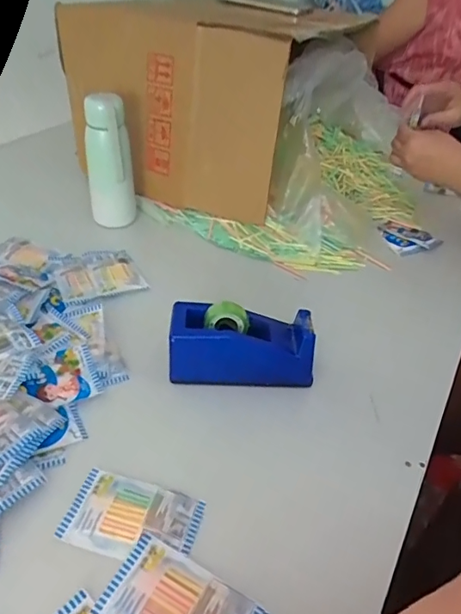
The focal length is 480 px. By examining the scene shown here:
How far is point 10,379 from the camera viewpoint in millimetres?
440

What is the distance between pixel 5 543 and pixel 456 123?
2.726 ft

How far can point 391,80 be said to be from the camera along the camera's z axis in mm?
1382

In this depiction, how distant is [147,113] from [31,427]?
49.2 cm

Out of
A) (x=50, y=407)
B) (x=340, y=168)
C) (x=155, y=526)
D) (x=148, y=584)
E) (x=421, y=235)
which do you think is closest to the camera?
(x=148, y=584)

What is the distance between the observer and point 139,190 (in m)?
0.777

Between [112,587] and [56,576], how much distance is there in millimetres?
43

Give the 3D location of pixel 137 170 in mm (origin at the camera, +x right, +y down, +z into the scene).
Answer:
(-147, -214, 762)

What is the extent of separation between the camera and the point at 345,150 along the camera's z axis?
90.6cm

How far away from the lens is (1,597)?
34.0cm

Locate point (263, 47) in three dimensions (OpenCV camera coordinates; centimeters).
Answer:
(3.9, -30.9, 57.7)

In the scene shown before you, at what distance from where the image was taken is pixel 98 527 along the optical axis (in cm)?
38.0

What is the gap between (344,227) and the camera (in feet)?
2.321

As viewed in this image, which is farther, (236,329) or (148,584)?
(236,329)

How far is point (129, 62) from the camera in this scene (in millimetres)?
686

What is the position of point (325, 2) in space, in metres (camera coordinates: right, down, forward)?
(0.339, -1.086, 1.727)

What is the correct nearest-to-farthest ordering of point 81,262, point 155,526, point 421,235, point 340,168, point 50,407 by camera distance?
point 155,526, point 50,407, point 81,262, point 421,235, point 340,168

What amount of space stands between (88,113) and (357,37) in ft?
1.599

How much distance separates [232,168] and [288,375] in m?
0.356

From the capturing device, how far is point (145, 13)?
2.077 feet

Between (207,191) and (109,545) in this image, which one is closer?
(109,545)

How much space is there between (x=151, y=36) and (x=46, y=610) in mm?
653
